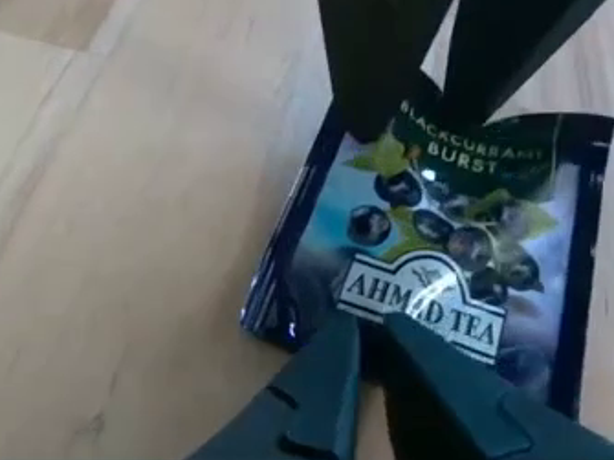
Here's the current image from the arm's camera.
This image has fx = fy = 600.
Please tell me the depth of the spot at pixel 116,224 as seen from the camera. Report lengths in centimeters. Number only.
9.3
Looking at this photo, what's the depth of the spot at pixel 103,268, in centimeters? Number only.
8.9
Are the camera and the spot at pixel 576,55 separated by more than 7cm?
Yep
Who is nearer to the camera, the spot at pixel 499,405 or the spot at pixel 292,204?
spot at pixel 499,405
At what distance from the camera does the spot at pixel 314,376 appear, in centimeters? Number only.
7.7
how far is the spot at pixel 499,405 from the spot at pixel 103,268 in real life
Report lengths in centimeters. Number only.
5.9
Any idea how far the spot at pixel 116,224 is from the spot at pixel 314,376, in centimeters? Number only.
4.0
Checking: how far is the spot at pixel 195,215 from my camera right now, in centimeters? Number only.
9.6
